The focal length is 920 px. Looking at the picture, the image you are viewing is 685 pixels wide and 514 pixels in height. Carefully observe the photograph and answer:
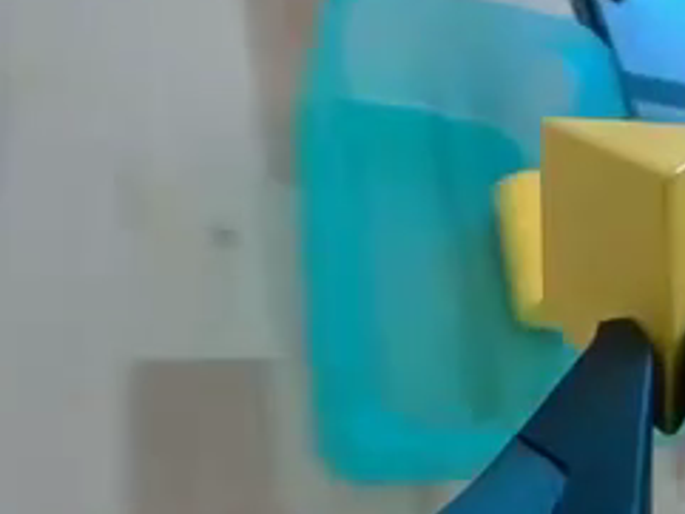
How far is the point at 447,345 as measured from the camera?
0.36m

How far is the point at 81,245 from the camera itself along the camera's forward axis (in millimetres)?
337

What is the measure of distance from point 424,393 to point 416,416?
0.01 m

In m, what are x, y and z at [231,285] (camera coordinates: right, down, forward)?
(-0.037, 0.010, 0.347)

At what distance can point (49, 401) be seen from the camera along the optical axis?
310 millimetres

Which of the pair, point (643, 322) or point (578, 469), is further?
point (643, 322)

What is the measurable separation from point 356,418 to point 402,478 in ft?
0.14

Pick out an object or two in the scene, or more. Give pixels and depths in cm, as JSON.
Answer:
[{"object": "teal tray", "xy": [424, 225], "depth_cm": 38.9}, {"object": "yellow block", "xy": [635, 225], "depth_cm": 10.3}]

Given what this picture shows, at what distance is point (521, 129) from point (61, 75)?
0.637ft

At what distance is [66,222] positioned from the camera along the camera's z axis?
0.34 m

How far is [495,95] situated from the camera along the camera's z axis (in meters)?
0.42

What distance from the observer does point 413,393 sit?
13.76 inches

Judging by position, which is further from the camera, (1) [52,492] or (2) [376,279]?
(2) [376,279]

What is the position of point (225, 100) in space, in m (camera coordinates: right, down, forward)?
(-0.044, -0.063, 0.386)

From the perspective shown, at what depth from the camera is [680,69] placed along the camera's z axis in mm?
1870

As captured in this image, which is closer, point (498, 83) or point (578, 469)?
point (578, 469)

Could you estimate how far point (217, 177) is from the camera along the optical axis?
0.37m

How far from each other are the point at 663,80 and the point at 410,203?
1.60 metres
